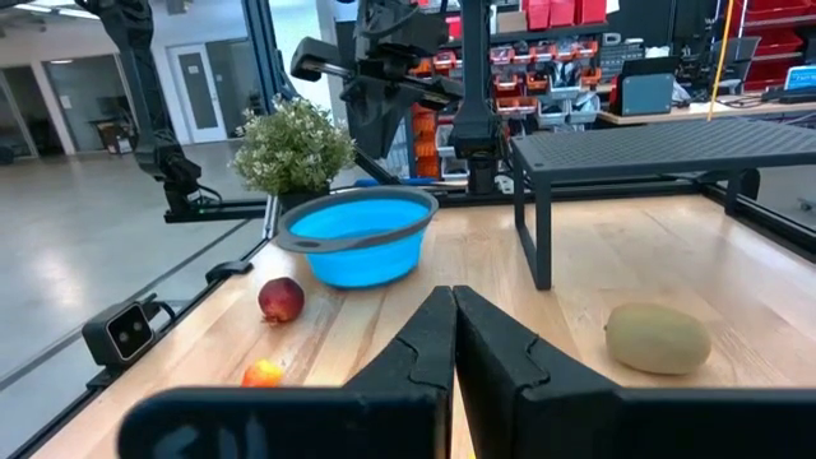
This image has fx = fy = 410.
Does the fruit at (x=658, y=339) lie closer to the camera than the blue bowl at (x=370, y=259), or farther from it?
closer

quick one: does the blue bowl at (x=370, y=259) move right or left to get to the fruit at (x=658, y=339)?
right

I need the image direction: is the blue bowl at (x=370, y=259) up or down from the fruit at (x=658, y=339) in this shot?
up

